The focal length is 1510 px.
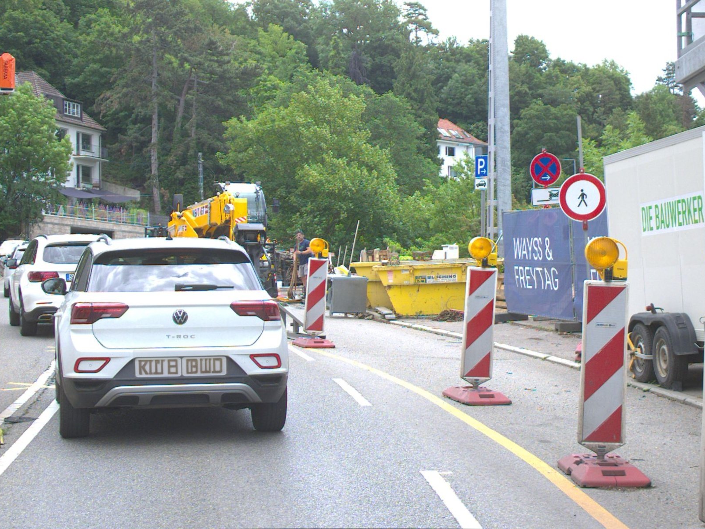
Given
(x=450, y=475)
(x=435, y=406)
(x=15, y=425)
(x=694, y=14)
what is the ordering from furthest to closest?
(x=435, y=406)
(x=15, y=425)
(x=694, y=14)
(x=450, y=475)

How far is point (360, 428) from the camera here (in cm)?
1242

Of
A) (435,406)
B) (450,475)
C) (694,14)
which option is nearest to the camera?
(450,475)

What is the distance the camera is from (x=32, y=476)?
32.7 ft

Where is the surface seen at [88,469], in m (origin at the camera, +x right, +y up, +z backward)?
(-1.78, -1.38, -10.20)

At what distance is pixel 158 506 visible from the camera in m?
8.85

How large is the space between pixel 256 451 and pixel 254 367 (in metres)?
0.69

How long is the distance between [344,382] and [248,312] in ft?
17.6

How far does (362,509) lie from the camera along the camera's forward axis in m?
8.71

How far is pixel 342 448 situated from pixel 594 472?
7.65 ft

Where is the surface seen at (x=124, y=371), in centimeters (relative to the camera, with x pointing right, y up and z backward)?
(-161, -75, -1063)

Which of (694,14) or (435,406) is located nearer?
(694,14)

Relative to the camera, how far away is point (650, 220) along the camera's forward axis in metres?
16.3

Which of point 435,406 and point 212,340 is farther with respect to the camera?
point 435,406

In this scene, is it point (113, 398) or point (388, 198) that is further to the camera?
point (388, 198)

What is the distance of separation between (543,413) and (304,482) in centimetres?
449

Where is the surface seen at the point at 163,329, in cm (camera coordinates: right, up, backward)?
(-134, -46, -1064)

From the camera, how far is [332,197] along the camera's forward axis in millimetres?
71388

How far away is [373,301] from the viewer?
31006 mm

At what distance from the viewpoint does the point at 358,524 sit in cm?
828

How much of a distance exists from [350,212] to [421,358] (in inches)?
2218

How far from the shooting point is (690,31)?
11396 millimetres

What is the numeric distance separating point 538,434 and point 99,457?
11.6 ft
